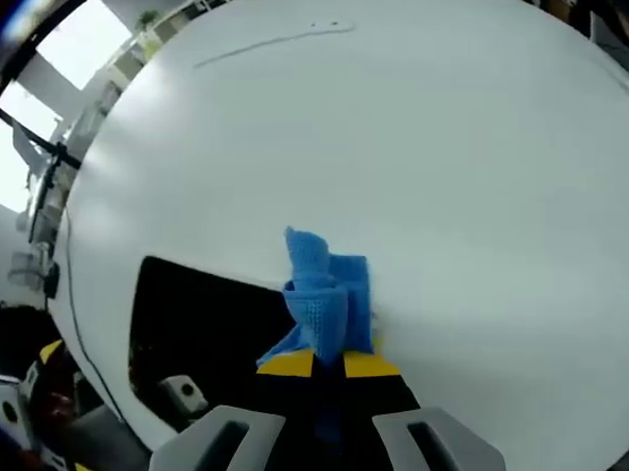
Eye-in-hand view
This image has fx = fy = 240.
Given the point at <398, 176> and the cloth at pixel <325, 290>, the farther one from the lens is the point at <398, 176>.
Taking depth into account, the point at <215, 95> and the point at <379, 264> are eleven inches apart.
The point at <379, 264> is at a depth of six inches.
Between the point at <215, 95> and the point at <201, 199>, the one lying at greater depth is the point at <215, 95>.
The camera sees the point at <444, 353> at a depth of five inches.
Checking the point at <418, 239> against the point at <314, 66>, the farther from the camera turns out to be the point at <314, 66>.
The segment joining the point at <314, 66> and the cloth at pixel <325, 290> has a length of ten inches.
